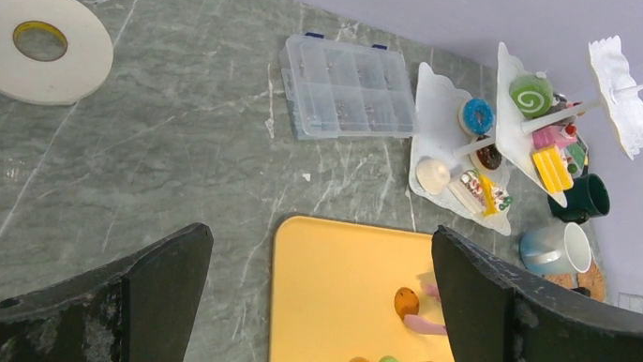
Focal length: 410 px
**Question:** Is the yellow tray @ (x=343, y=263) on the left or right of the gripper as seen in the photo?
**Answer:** Right, judging by the image.

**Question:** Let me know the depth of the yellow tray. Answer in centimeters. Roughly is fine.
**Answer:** It's 52 centimeters away.

